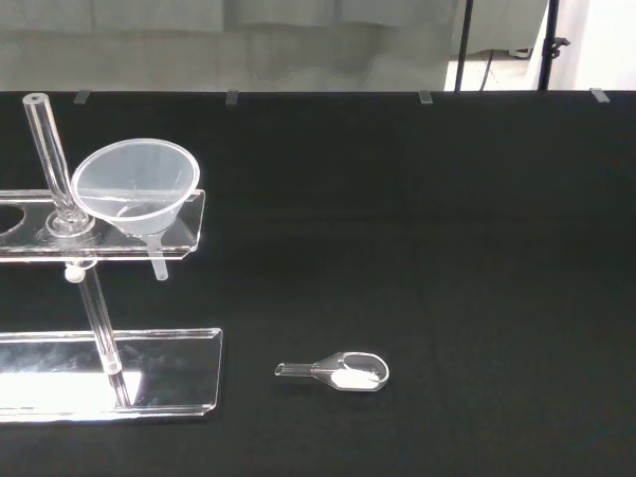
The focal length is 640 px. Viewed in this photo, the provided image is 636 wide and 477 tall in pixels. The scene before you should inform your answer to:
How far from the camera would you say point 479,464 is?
55.0 cm

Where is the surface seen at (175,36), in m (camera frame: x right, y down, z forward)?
(-0.286, -0.406, 1.304)

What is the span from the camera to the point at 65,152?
0.901m

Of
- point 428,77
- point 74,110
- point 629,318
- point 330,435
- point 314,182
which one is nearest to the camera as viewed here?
point 330,435

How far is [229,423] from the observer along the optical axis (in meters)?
0.572

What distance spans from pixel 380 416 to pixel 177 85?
964 mm

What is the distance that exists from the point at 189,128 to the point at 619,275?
0.608m

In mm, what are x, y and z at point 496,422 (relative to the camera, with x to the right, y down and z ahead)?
(160, 165, 582)

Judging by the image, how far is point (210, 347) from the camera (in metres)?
0.636

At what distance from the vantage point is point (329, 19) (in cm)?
130.5

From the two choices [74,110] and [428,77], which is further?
[428,77]

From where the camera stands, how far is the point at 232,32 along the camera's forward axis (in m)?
1.308

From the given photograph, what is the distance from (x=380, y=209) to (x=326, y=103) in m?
0.283

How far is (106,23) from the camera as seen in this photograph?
1.278m

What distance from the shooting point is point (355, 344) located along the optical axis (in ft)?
2.121

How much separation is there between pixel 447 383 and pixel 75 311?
1.253 feet

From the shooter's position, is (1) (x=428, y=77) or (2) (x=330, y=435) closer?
(2) (x=330, y=435)

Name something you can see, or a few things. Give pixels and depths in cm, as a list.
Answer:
- scoop [344,372]: 60.3 cm
